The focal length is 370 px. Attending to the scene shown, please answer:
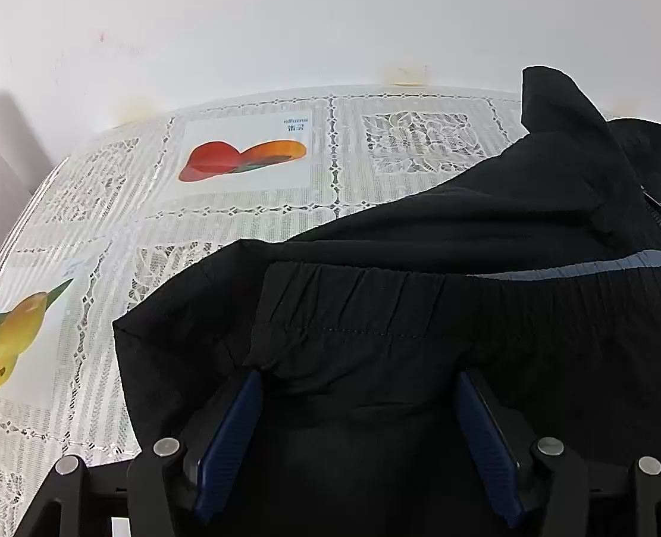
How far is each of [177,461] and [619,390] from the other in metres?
0.143

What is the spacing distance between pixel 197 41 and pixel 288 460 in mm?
285

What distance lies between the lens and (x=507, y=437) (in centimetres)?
7.2

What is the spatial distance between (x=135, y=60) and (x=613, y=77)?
1.388 ft

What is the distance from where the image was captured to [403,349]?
109 millimetres

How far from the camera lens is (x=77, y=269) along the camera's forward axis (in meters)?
0.165

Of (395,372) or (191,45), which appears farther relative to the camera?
(191,45)

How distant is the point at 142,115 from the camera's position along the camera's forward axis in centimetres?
27.6

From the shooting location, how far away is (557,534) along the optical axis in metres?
0.041

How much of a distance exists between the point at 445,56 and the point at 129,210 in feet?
0.823

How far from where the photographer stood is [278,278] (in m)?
0.116

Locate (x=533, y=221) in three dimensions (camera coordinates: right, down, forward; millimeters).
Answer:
(85, -20, 136)

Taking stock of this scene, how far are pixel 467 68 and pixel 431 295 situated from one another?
0.233m

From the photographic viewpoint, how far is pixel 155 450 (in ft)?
0.224

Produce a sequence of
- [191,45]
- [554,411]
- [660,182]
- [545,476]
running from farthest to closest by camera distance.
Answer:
[191,45], [660,182], [554,411], [545,476]

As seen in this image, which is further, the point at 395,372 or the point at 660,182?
the point at 660,182

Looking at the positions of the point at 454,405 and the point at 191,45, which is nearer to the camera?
the point at 454,405

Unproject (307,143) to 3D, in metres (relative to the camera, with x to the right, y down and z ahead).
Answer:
(-0.015, -0.077, 0.217)

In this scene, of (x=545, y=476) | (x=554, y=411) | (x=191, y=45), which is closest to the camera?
(x=545, y=476)

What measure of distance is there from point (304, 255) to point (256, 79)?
0.210m

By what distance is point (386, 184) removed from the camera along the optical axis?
18.7 centimetres

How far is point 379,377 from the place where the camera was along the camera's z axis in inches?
4.27

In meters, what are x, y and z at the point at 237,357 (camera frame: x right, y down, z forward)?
(-0.031, 0.029, 0.117)
